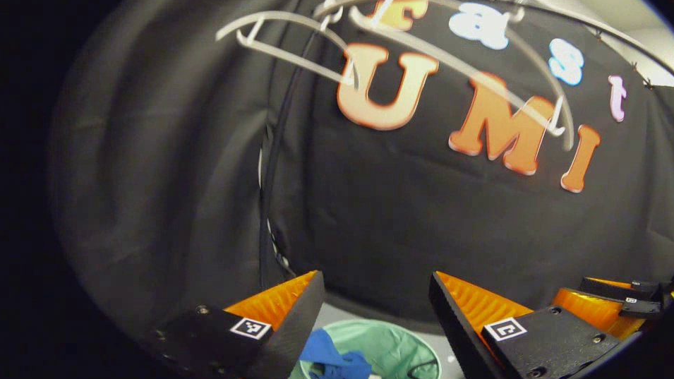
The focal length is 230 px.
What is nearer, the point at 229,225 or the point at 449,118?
the point at 449,118

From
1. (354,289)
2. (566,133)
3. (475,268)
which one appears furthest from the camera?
(354,289)

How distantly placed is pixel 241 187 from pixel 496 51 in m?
1.03

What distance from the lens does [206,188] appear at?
638 millimetres

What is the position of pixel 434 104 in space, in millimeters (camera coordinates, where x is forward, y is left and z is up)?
(598, -292, 295)

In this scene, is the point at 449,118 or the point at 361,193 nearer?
the point at 449,118

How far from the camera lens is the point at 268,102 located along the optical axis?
0.74 meters

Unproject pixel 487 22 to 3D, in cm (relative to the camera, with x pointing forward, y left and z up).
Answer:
(42.4, -47.6, 64.7)

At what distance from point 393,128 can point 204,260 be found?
2.727ft

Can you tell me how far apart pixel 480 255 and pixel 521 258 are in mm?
192

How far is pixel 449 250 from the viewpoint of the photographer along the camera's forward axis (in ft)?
2.38

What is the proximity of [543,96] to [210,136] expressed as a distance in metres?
1.09

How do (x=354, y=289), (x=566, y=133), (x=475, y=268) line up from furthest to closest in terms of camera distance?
(x=354, y=289)
(x=475, y=268)
(x=566, y=133)

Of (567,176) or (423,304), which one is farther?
(423,304)

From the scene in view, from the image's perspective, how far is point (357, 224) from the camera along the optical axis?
830 millimetres

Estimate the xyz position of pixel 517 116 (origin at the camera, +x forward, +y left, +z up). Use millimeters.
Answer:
(509, -566, 260)

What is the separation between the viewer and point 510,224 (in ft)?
2.04

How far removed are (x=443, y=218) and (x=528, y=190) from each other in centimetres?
33.2

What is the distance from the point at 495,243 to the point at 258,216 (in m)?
0.92

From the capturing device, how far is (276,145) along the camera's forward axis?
0.44 m

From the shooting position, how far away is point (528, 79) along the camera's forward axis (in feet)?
1.48

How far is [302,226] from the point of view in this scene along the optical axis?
0.94 meters

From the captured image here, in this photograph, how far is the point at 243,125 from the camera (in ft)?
2.29
